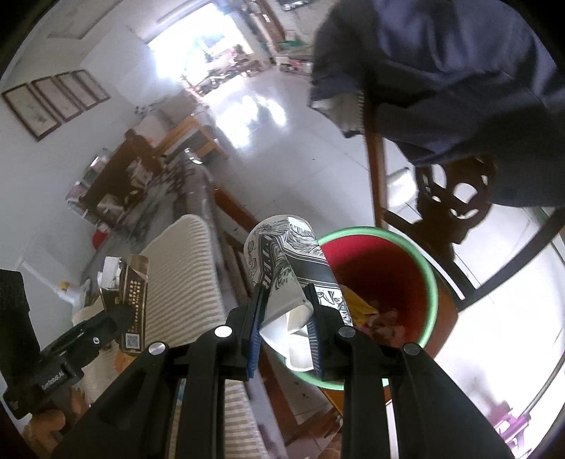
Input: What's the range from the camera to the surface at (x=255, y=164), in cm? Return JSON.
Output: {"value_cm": 177.3}
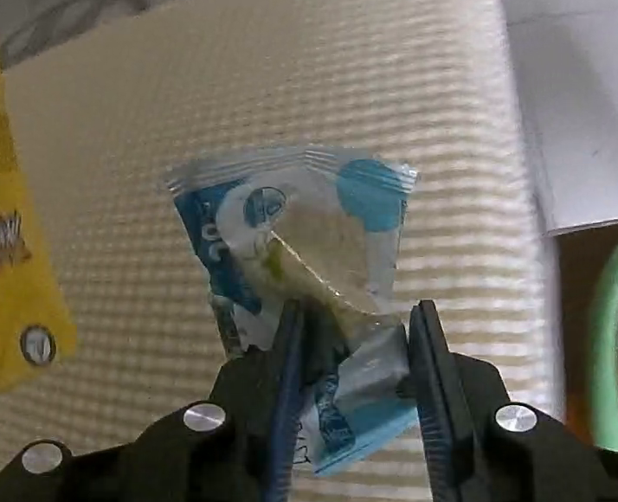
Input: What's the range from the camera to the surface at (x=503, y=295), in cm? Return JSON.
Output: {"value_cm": 21.8}
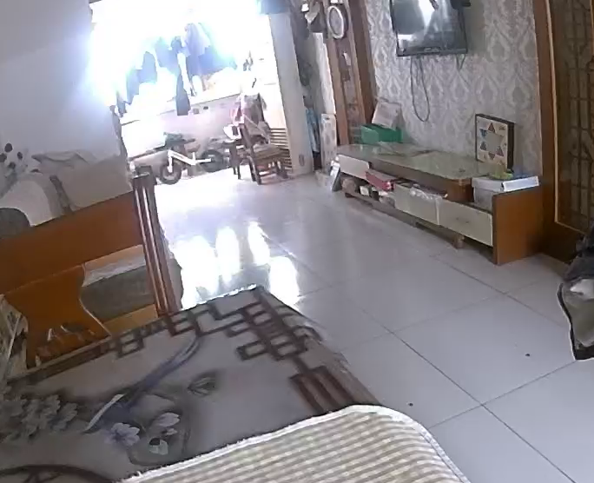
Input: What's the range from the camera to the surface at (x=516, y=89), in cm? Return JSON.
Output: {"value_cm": 262.9}
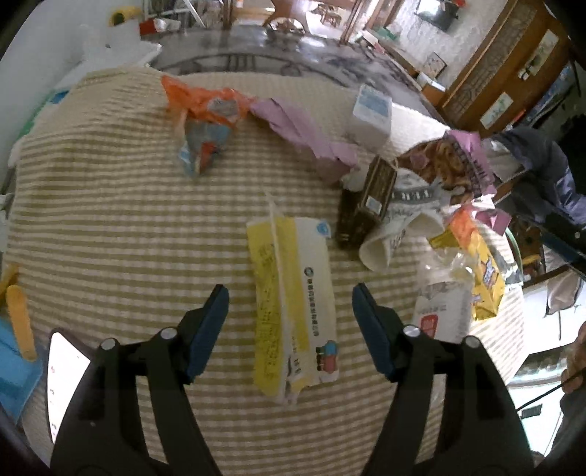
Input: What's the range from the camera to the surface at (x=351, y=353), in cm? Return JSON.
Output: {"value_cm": 15.4}
